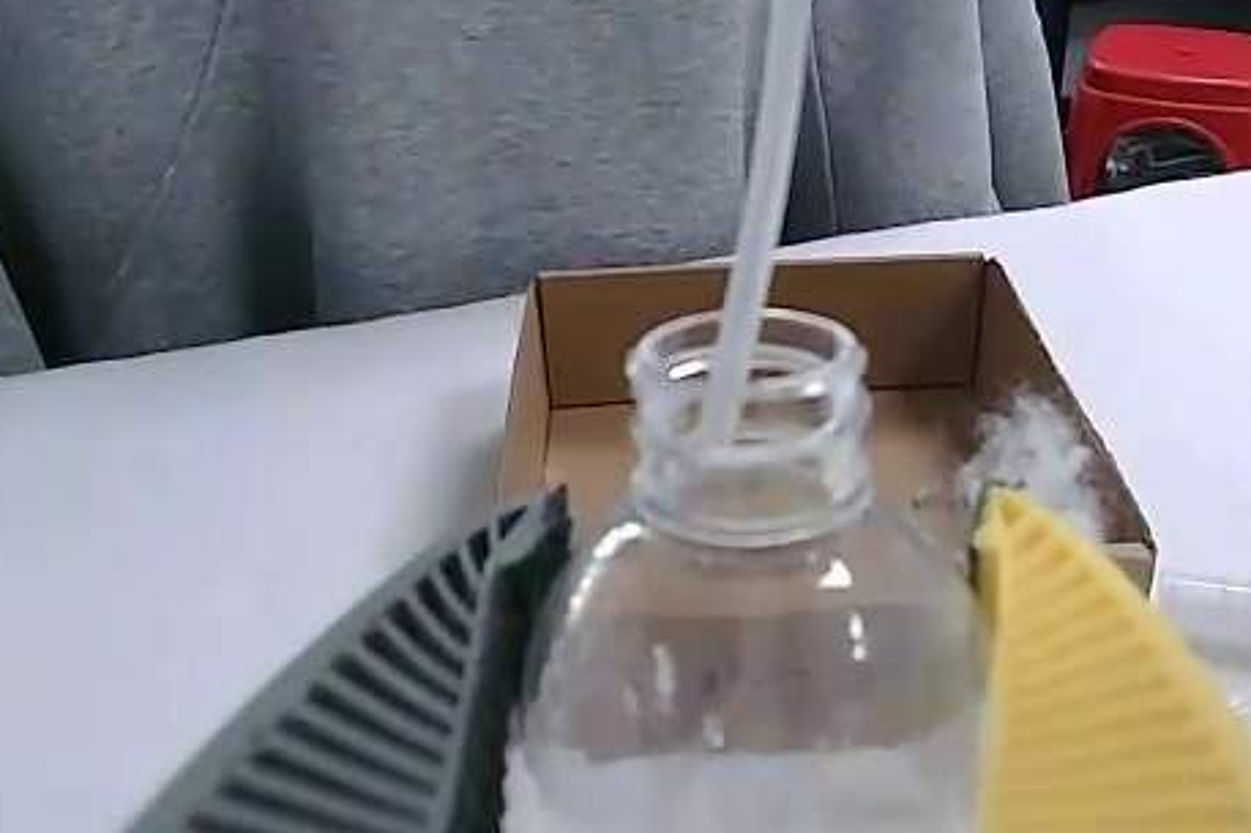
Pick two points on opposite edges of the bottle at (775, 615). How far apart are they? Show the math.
Real size ≈ 3.9 cm
Edges: (547, 615), (976, 615)
Apparent size = 976 - 547 = 429 px
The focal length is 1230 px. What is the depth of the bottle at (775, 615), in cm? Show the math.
Depth = focal length · real size / apparent size = 1230 · 3.9 / 429 = 11.2 cm
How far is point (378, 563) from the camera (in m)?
0.370
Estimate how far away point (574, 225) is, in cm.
53.1
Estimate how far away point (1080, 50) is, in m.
2.007
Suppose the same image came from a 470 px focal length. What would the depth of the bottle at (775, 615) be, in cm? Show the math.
Depth = focal length · real size / apparent size = 470 · 3.9 / 429 = 4.3 cm
